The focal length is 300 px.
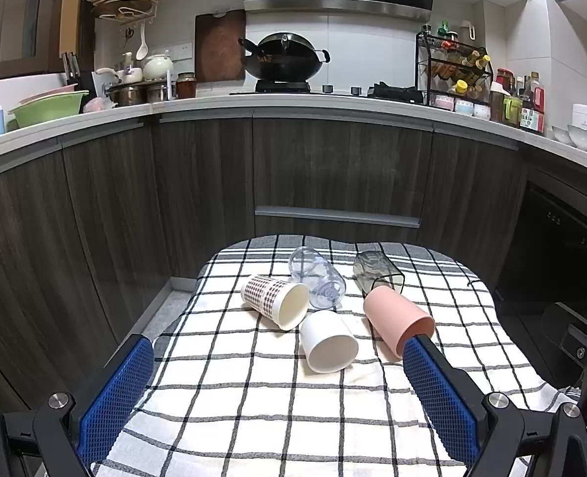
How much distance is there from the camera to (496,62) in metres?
1.06

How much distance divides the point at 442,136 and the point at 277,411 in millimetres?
933

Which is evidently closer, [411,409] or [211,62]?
[411,409]

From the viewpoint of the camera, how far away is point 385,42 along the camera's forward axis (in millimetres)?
1217

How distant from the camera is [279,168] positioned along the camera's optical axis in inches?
39.26

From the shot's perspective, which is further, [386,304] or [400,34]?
[400,34]

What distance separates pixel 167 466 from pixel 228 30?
1.66 metres

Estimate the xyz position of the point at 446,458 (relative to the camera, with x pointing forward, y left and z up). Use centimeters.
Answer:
(24.2, -17.8, -24.3)

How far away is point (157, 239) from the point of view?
3.647 feet

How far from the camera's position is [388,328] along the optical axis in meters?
0.39

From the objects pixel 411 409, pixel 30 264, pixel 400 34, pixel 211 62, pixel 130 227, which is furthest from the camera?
pixel 211 62

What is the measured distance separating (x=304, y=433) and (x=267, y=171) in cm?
85.2

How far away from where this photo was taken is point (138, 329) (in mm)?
988

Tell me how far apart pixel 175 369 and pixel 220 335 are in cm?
8.9

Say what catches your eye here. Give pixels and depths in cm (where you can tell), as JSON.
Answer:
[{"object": "dark smoky glass", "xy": [375, 271]}, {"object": "patterned paper cup", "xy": [276, 301], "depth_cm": 42.2}, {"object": "pink cup", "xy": [398, 321], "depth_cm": 38.3}, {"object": "clear glass", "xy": [316, 279]}, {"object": "white cup", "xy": [327, 348], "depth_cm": 35.4}, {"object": "checked cloth", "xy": [262, 409], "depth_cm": 31.4}]

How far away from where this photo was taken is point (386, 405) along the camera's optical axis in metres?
0.32

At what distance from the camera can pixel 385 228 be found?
1040 mm

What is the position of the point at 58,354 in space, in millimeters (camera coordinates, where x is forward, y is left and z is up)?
(567, 607, -294)
